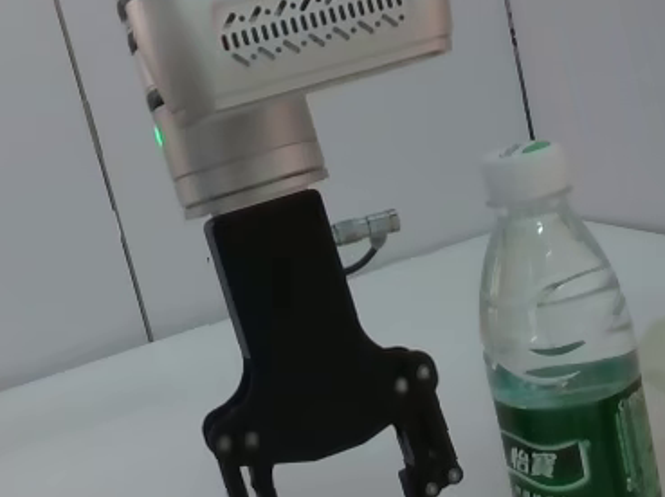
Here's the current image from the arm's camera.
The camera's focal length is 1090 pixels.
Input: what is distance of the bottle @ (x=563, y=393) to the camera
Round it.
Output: Depth: 42 cm.
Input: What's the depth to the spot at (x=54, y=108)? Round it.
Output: Estimated at 92 cm.
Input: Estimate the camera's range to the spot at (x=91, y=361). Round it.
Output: It's 95 cm away.
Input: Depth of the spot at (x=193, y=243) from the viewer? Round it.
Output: About 98 cm from the camera.
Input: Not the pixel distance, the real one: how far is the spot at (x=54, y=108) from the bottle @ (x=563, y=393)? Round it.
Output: That's roughly 62 cm.
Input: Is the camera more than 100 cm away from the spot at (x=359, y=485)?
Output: no
